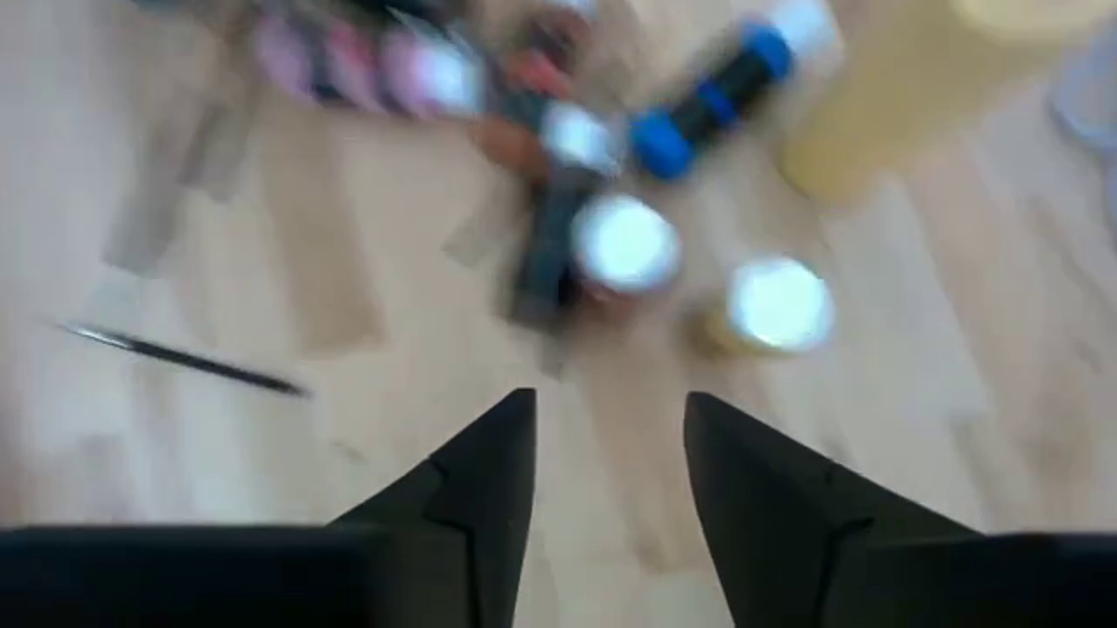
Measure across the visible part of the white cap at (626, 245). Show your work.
True size ~ 3.1 cm
Edge pixels: (626, 196), (626, 292)
Size in the image = 292 - 196 = 96 px
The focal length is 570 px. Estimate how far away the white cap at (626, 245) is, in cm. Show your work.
Distance = focal length * true size / size in the image = 570 * 3.1 / 96 = 18.4 cm
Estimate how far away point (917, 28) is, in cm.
15.2
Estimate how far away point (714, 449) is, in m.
0.09
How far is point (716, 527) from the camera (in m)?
0.09
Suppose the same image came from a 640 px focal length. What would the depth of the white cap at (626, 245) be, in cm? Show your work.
Distance = focal length * true size / size in the image = 640 * 3.1 / 96 = 20.7 cm
